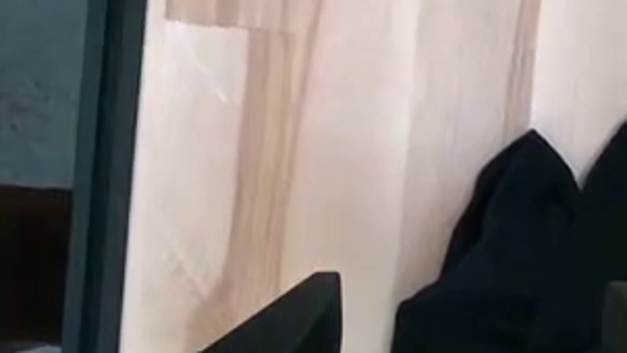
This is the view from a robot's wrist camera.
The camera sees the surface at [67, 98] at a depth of 39.0 inches.
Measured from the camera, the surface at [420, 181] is 9.6 inches away.
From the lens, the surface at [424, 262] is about 9.6 inches away.
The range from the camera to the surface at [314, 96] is 9.7 inches.
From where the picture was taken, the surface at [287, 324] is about 3.3 inches away.
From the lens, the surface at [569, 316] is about 8.6 inches away.
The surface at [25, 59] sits 39.3 inches from the camera.
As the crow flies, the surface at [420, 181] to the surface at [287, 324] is 6.5 inches.
